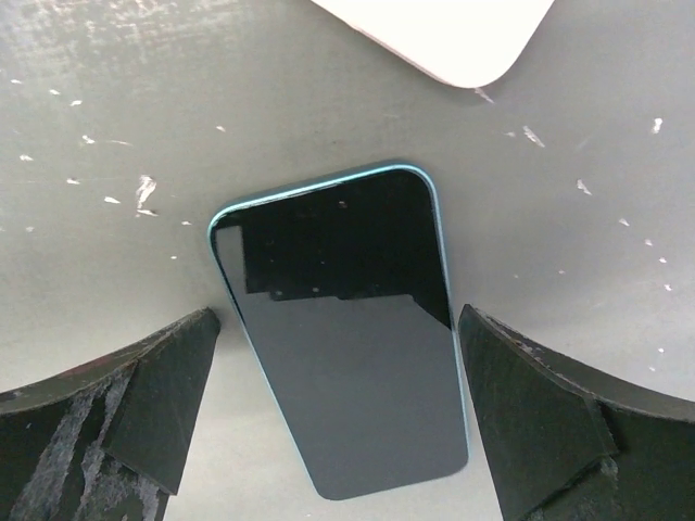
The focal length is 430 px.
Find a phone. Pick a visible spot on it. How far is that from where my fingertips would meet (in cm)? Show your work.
Where the fingertips would meet: at (336, 322), depth ≈ 14.9 cm
Phone: at (331, 263), depth ≈ 13.7 cm
Forward = object depth - fingertip depth = 13.7 - 14.9 = -1.2 cm
Right of the fingertips ≈ -0.1 cm
Down from the fingertips ≈ -2.0 cm
Distance = √(forward² + right² + down²) = √((-1.2)² + (-0.1)² + (-2.0)²) = 2.3 cm
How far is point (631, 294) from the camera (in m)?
0.16
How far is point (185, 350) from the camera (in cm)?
12.1
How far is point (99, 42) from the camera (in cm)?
10.9
